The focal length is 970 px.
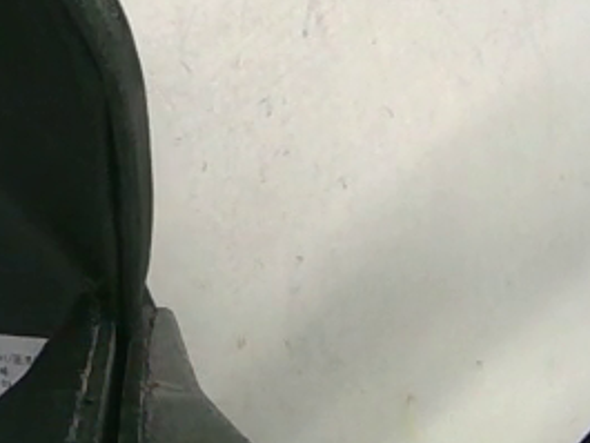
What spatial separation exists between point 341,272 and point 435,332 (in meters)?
0.07

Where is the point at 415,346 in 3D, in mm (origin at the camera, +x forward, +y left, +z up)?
(468, -55, -59)

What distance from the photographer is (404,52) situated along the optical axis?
43.3 cm

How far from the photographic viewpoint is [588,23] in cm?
50.2

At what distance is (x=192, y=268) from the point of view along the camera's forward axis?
0.39m

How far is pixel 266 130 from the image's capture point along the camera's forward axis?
39.6cm

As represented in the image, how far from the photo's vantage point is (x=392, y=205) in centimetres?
44.5

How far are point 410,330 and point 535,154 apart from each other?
11.0 centimetres

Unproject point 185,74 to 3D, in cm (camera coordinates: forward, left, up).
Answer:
(36.9, 4.3, 5.6)

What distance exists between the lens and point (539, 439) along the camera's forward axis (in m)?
0.54

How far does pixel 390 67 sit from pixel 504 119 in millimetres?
77

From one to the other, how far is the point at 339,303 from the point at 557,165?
14.8 centimetres

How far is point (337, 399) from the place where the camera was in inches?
17.49

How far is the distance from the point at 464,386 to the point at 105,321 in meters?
0.39

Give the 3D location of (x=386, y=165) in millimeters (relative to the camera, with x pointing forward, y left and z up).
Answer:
(439, -39, 25)

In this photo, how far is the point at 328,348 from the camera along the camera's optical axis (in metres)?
0.44

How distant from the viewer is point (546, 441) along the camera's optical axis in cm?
54.3
